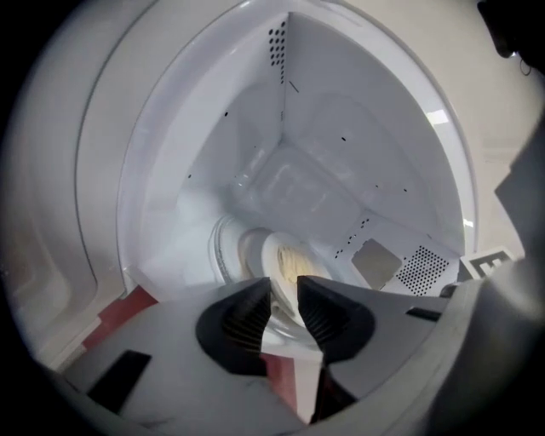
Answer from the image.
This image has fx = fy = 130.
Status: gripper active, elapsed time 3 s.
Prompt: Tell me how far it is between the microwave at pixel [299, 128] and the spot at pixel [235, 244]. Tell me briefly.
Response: roughly 19.2 centimeters

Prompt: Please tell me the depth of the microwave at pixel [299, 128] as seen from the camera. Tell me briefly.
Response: Its depth is about 17.6 centimeters.

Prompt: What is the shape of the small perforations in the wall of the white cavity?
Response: The small perforations are round.

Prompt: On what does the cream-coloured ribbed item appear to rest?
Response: The cream-coloured ribbed item appears to rest on a white dish.

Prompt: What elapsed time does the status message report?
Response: 3 s

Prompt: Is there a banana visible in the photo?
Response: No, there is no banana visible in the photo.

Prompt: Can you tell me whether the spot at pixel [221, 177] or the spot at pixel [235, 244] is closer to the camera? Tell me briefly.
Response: Going with the spot at pixel [235, 244].

